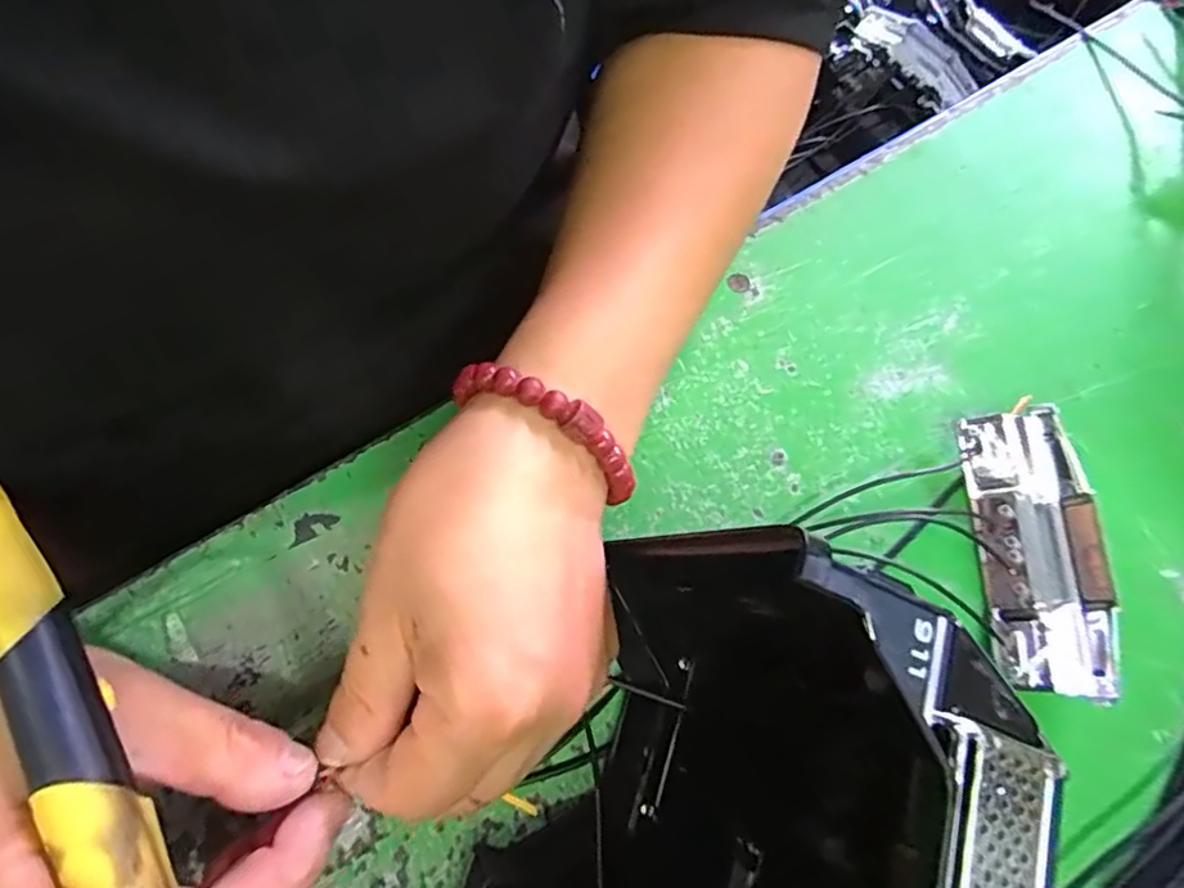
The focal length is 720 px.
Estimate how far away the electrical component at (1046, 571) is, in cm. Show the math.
Opposite edges: (1018, 405), (1069, 697)
True size ≈ 10.5 cm
Size in pixels = √((1069 - 1018)² + (697 - 405)²) = 296 px
Distance = focal length × true size / size in pixels = 720 × 10.5 / 296 = 25.5 cm
